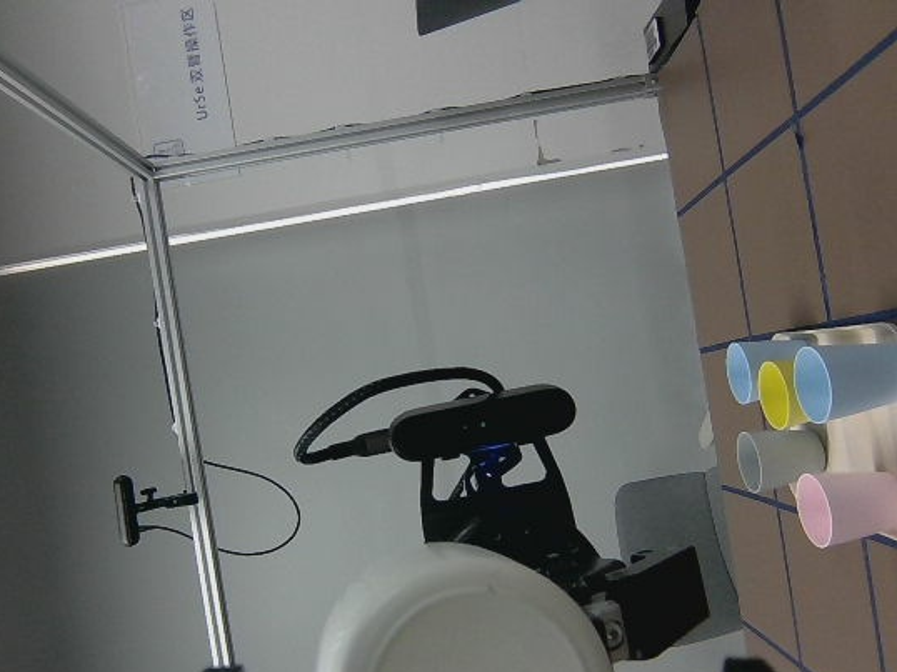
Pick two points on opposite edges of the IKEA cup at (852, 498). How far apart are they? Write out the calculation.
Real span ≈ 6.4 cm
Edges: (852, 474), (853, 539)
Apparent span = √((853 − 852)² + (539 − 474)²) = 65 px
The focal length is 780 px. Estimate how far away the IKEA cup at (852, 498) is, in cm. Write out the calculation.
Distance = focal length × real span / apparent span = 780 × 6.4 / 65 = 76.8 cm
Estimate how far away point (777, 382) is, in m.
0.845
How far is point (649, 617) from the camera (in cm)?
26.2
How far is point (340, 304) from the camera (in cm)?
262.1
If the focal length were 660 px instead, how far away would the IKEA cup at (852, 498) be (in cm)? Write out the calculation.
Distance = focal length × real span / apparent span = 660 × 6.4 / 65 = 65.0 cm
